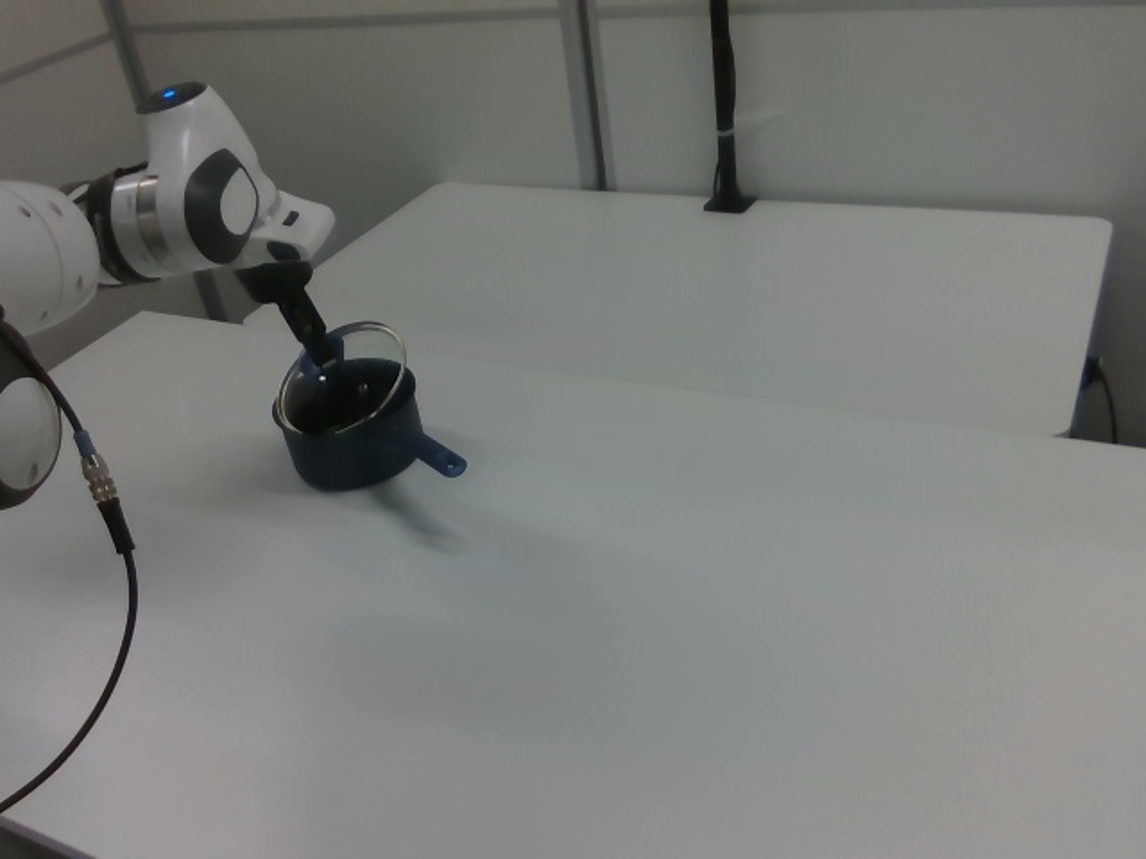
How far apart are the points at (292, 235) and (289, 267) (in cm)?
6.4
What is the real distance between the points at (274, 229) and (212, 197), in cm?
11.6
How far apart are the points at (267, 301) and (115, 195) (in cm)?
21.0
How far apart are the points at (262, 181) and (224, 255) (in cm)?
12.0
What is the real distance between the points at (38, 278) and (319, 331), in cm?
43.5
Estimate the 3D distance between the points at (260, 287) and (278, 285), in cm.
1.8
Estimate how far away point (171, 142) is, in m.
0.984
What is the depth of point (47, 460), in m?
0.671
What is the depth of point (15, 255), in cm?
71.7
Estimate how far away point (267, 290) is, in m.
1.142
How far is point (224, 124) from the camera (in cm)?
102.2
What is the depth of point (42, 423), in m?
0.659
